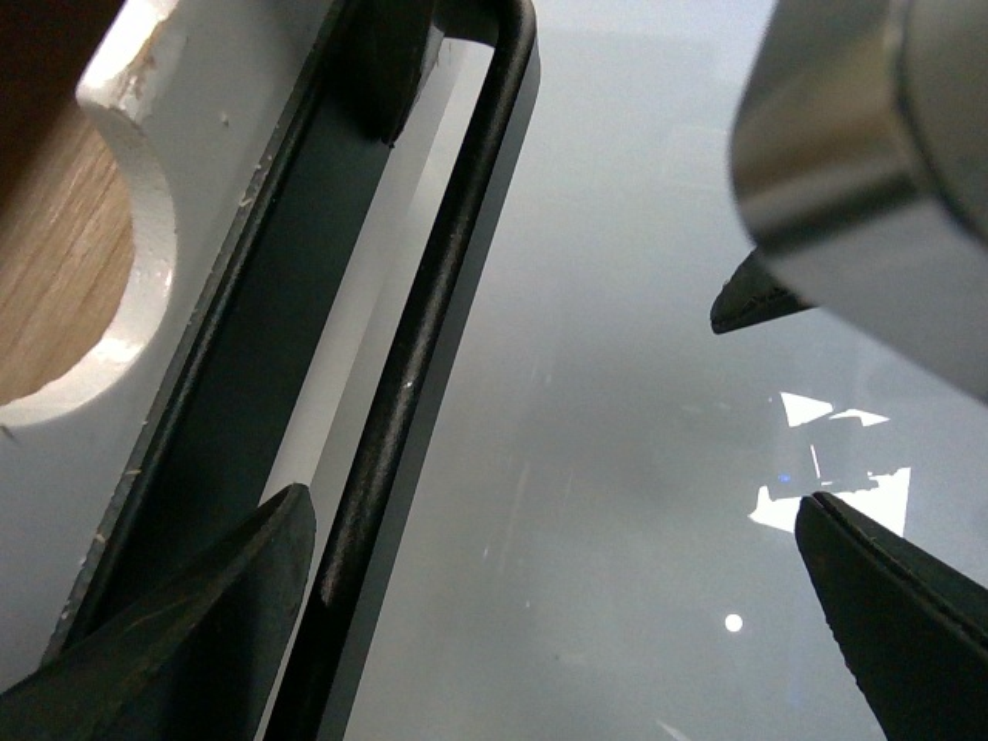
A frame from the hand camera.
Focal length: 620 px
Report fingertip-to-drawer @ (203, 203) range. Report lengths in millimeters. -> ~70 mm.
